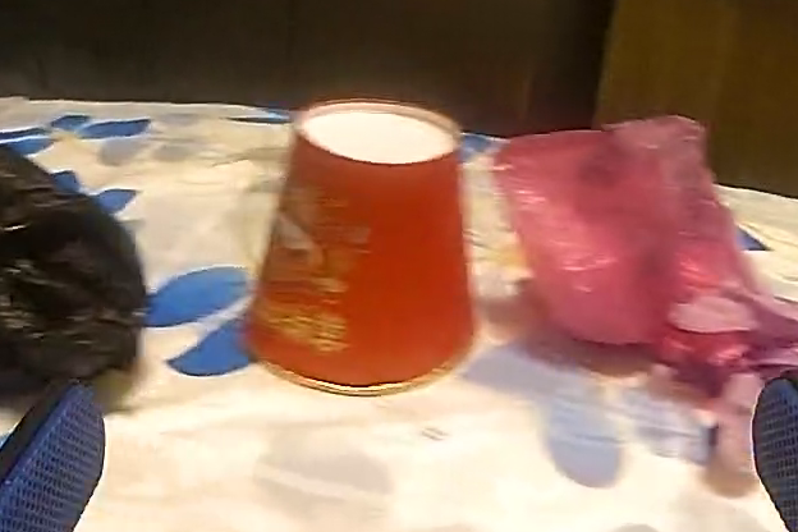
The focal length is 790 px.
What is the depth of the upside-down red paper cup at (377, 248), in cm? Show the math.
Physical size ≈ 6.4 cm
Edges: (270, 231), (470, 264)
Size in the image = √((470 − 270)² + (264 − 231)²) = 203 px
Depth = focal length × physical size ÷ size in the image = 790 × 6.4 ÷ 203 = 24.9 cm
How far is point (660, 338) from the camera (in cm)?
27.5
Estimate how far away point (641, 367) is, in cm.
27.6
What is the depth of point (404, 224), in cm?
23.1
